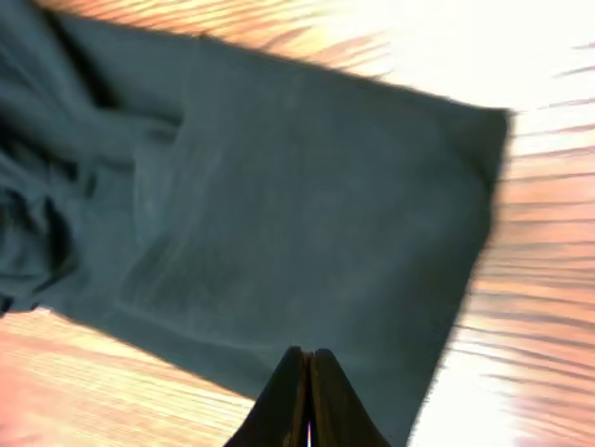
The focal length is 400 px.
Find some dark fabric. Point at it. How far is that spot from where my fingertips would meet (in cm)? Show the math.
Where the fingertips would meet: pixel (306, 369), depth ≈ 9.5 cm
Dark fabric: pixel (238, 211), depth ≈ 22.5 cm
Forward = object depth - fingertip depth = 22.5 - 9.5 = 13.0 cm
Right of the fingertips ≈ -3.8 cm
Down from the fingertips ≈ -4.0 cm
Distance = √(forward² + right² + down²) = √(13.0² + (-3.8)² + (-4.0)²) = 14.1 cm
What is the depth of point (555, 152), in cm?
16.1
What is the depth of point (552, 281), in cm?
16.9
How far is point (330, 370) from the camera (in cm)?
7.7
